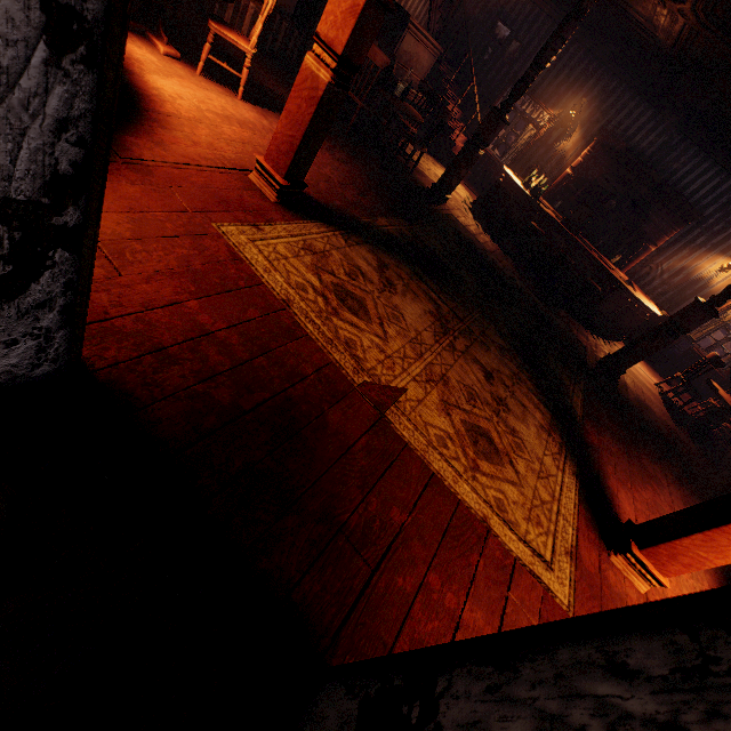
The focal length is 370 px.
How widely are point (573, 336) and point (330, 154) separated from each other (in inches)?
201

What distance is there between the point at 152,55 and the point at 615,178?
1040 centimetres

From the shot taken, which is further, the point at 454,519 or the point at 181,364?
the point at 454,519

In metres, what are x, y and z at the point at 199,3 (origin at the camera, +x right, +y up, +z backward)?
(-2.74, 5.97, -6.04)

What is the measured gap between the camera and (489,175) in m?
10.8

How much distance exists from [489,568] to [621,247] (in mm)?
10428

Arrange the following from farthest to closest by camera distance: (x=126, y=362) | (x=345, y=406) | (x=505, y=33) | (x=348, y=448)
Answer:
(x=505, y=33) > (x=345, y=406) > (x=348, y=448) > (x=126, y=362)

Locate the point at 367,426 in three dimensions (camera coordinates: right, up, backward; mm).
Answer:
(11, -382, -2285)

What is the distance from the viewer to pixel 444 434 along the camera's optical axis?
104 inches

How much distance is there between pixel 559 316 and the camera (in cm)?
696

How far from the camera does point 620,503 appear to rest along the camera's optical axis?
3.63 metres

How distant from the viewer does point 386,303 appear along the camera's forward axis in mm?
3342

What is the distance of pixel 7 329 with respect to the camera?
1148 mm

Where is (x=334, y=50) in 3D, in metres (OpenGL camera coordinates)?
(-0.23, 2.30, -2.67)

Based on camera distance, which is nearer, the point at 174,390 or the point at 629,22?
the point at 174,390

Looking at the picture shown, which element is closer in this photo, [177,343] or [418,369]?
[177,343]

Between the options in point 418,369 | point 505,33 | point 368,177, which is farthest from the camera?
point 505,33

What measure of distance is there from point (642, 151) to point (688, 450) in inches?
290

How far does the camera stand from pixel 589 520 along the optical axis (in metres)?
3.11

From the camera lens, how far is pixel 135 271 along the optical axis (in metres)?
2.00

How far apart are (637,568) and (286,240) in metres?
3.82

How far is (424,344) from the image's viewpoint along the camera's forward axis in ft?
10.7

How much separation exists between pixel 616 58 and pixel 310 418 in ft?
38.6
